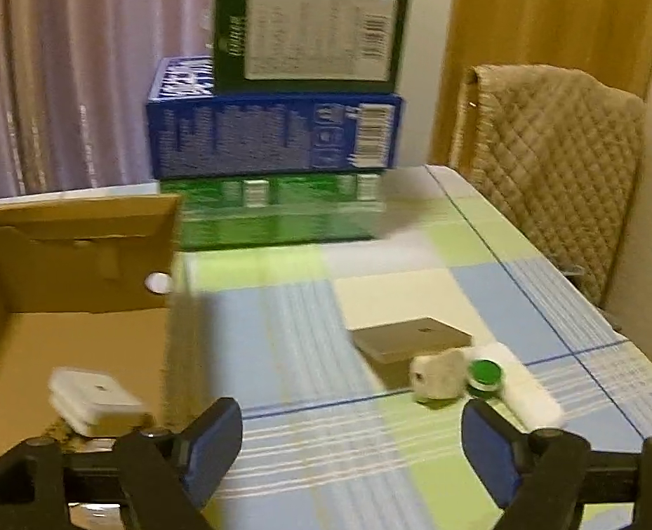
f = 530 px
What's the distance to the spot at [508, 371] from the camera position (inches)? 17.8
Estimate the real-world distance between the spot at [446, 107] and the white case at [100, 401]. Report lengths in inches. 27.2
How distant is the spot at [55, 132] from the spot at [508, 371] (inches)? 56.0
I'd like to know which is nearer the camera: the spot at [446, 107] or the white case at [100, 401]. white case at [100, 401]
Depth of the spot at [389, 122] from the viewer (inches)? 22.3
If you measured straight from the spot at [464, 97] to the spot at [389, 122] with a ruler, what would you get (inches)? 11.4
Next: the spot at [464, 97] or the spot at [10, 11], which is closer to the camera? spot at [464, 97]
Would the spot at [443, 114] be farther from the viewpoint than the spot at [55, 132]? Nope
